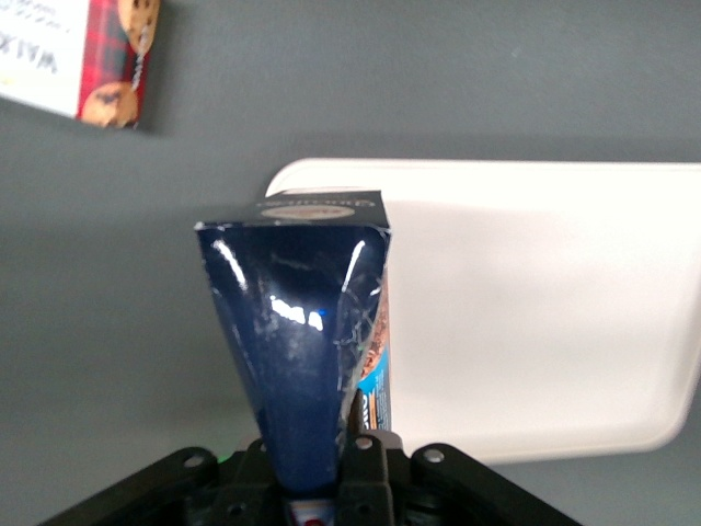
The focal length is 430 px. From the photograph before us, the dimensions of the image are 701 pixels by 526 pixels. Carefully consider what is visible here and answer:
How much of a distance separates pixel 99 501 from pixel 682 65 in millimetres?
361

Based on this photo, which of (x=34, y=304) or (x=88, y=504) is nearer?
(x=88, y=504)

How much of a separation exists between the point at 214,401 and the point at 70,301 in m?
0.12

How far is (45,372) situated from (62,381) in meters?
0.01

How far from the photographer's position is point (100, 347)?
284 millimetres

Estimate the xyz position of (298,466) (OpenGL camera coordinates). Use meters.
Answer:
(-0.012, -0.043, -0.091)

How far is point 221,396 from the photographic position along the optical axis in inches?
11.83

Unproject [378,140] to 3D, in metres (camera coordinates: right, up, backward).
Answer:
(0.015, 0.077, -0.257)

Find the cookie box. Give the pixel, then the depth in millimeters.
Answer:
(296,351), 83 millimeters

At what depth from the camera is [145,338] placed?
11.17 inches

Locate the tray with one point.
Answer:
(526, 306)

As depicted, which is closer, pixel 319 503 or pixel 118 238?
pixel 319 503

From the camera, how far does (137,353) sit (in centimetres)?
28.7

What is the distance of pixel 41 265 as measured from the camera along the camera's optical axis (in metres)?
0.26

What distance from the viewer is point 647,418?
13.59 inches

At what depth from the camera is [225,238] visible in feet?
0.26

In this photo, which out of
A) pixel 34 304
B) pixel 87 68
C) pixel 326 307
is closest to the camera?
pixel 326 307

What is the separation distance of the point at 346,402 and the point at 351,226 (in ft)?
0.13

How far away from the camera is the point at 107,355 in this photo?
0.29 metres
